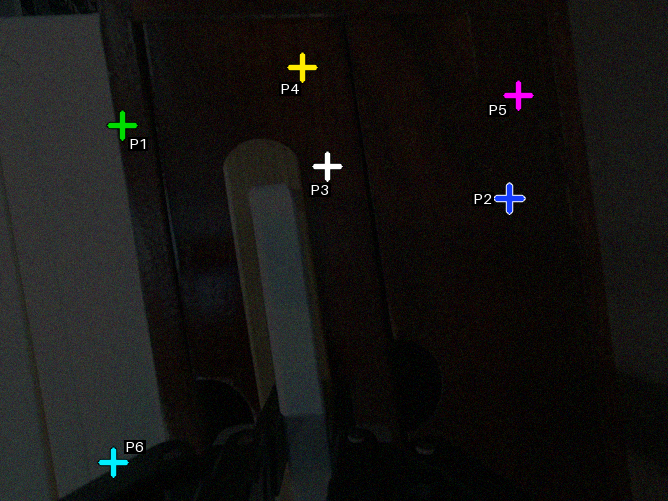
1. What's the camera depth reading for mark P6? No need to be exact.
roughly 0.16 meters
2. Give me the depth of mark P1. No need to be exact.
roughly 0.15 meters
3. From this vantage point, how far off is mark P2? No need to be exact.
roughly 0.18 meters
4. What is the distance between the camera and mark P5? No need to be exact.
roughly 0.18 meters
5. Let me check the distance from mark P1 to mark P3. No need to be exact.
roughly 0.08 meters
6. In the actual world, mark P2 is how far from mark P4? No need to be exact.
roughly 0.11 meters
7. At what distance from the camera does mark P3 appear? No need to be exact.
roughly 0.16 meters
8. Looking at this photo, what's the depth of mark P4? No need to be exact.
roughly 0.16 meters
